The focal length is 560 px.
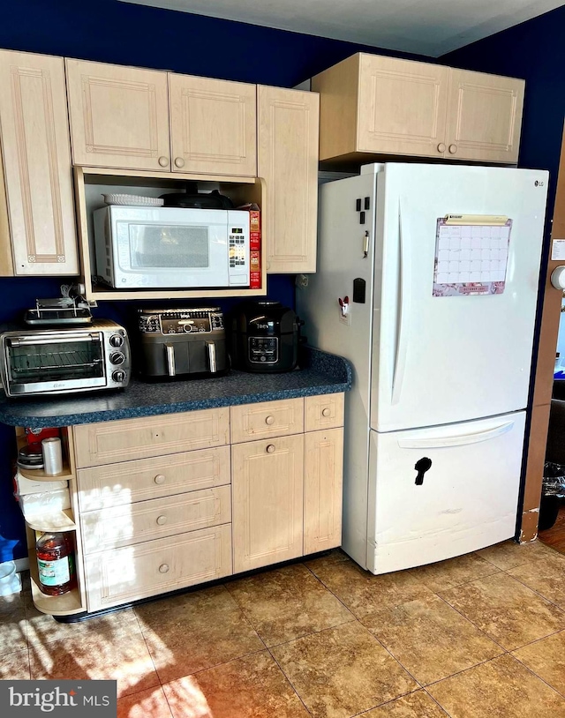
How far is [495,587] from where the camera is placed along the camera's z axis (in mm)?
2439

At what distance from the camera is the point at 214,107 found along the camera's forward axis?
2264mm

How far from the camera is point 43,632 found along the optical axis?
2133 millimetres

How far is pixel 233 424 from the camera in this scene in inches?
89.0

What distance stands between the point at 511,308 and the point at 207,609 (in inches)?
71.6

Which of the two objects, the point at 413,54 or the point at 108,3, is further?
the point at 413,54

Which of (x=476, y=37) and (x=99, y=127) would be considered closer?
(x=99, y=127)

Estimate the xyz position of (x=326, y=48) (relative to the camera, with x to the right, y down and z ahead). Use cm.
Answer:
(22, -154, 279)

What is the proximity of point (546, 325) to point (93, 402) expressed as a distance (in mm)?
2024

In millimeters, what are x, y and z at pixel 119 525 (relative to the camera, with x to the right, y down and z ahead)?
(-619, 632, 2135)

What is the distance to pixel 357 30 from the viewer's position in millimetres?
2707

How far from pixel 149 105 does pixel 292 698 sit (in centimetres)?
218

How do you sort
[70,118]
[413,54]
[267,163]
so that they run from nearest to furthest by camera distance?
[70,118]
[267,163]
[413,54]

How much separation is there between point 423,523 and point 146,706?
1.34 m

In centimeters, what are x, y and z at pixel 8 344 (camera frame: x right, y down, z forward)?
(-98, -5, 202)

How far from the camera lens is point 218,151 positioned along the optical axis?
231 cm

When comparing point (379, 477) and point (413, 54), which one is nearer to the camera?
point (379, 477)

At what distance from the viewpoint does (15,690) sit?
179cm

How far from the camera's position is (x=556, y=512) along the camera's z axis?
293 centimetres

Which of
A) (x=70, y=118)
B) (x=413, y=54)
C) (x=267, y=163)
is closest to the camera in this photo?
(x=70, y=118)

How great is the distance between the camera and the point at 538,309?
261 cm

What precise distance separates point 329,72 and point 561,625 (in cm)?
246

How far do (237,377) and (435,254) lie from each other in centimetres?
99
